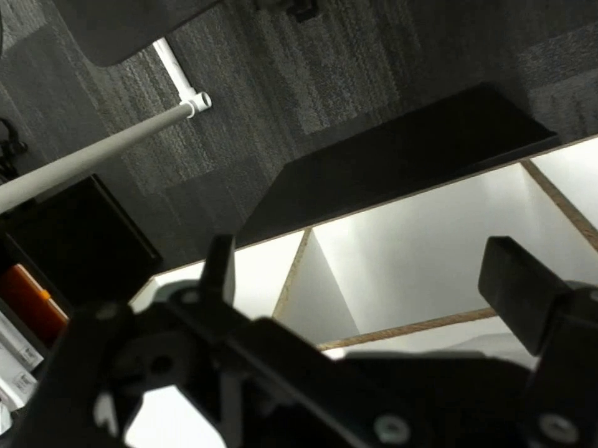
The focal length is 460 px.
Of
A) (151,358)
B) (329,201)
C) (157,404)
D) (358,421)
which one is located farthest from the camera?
(329,201)

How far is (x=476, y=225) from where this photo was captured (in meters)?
0.641

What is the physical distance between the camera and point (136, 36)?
0.616 m

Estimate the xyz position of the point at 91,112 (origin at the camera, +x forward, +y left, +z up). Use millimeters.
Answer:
(1242, 576, 310)

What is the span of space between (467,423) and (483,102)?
0.902 meters

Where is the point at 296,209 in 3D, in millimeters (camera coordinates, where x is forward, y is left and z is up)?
(797, 6, 26)

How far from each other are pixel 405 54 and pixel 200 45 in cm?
48.5

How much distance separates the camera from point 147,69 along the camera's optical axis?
3.793 ft

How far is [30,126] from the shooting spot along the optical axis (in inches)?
50.89

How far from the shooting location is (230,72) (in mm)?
1120

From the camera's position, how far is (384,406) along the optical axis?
2.83 inches

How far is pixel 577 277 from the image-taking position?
45.8 centimetres

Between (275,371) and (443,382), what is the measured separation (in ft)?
0.109

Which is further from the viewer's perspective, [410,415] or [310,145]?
[310,145]

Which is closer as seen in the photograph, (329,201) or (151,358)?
(151,358)

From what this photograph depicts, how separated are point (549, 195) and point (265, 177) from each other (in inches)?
32.06

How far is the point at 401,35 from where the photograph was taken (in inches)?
39.87

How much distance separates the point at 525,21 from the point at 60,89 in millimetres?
1151

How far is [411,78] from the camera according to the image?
1045mm

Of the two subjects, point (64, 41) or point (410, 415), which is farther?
point (64, 41)

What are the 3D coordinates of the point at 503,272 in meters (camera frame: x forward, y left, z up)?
(0.150, -0.065, -0.016)

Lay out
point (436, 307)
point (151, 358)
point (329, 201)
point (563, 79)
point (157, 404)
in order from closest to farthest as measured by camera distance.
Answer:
point (151, 358) < point (157, 404) < point (436, 307) < point (329, 201) < point (563, 79)

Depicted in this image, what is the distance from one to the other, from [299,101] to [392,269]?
0.578 meters
